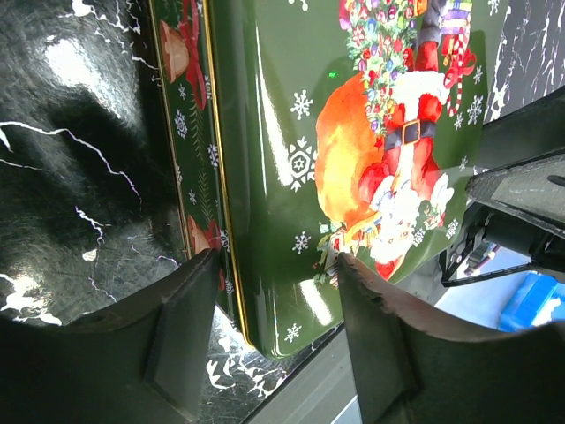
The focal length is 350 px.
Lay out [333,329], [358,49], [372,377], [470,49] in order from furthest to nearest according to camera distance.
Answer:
[333,329] > [470,49] > [358,49] > [372,377]

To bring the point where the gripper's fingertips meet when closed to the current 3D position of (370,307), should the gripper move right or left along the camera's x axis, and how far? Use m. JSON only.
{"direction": "right", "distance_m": 0.026}

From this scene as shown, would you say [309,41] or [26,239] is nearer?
[309,41]

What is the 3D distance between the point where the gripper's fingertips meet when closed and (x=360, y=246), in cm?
3.9

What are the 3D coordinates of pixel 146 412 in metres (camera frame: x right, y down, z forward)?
(-0.030, 0.043, 0.075)

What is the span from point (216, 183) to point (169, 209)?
2.23 inches

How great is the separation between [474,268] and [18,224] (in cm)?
50.1

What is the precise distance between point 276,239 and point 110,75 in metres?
0.090

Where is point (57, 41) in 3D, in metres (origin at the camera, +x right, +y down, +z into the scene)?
(-0.078, -0.060, 0.118)

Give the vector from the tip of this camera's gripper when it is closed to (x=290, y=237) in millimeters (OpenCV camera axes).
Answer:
(5, -11, -22)

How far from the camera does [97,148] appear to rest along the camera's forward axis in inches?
5.42

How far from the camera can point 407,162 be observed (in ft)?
0.529

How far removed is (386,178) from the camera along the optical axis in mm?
155

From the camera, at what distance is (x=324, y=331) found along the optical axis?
16.2 cm

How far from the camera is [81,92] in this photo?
5.02 inches

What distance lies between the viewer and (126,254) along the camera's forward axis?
161 millimetres

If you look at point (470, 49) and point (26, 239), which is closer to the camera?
point (26, 239)

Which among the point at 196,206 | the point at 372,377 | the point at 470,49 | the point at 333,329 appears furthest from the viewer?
the point at 333,329

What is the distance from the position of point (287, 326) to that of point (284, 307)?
0.034 feet

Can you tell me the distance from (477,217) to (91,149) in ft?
1.351

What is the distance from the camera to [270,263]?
12.6 cm

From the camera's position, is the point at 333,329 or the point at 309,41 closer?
the point at 309,41

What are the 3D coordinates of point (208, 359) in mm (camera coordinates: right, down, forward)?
(-49, 93, 222)

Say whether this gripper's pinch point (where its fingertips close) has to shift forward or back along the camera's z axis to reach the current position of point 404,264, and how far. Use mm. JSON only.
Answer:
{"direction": "forward", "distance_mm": 44}

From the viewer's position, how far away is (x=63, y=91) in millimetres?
124

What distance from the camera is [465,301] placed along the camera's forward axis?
527 millimetres

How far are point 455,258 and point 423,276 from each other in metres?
0.055
